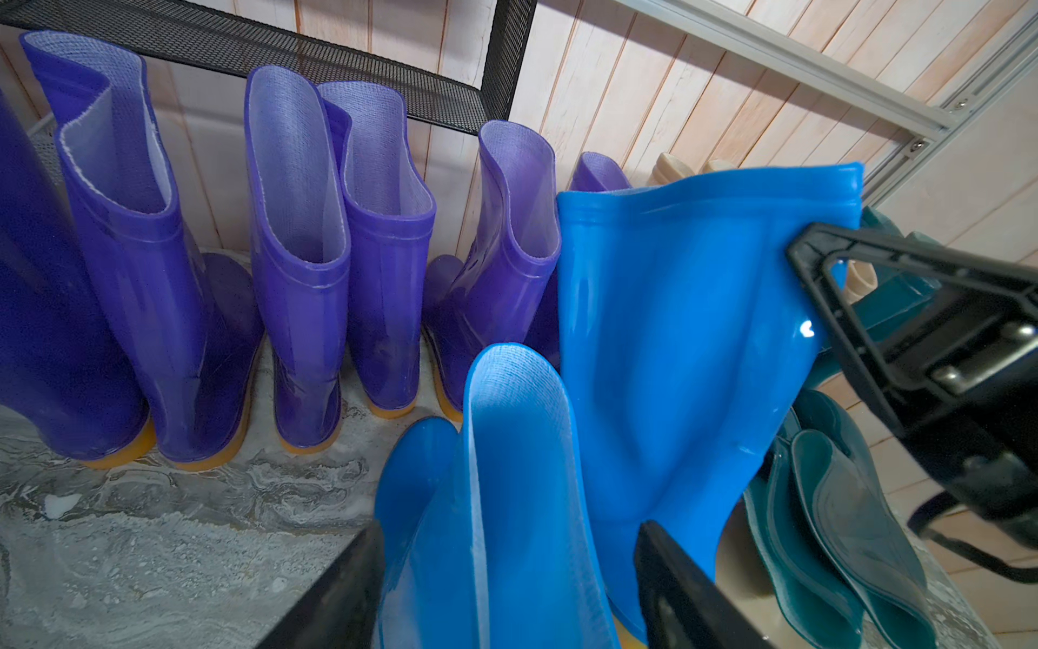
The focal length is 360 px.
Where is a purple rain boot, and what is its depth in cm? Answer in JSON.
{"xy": [376, 289], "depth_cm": 23.4}
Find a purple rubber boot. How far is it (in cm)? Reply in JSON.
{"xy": [481, 298], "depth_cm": 27.7}
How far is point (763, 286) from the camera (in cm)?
16.8
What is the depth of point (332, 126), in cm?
22.7
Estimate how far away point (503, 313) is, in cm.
26.0
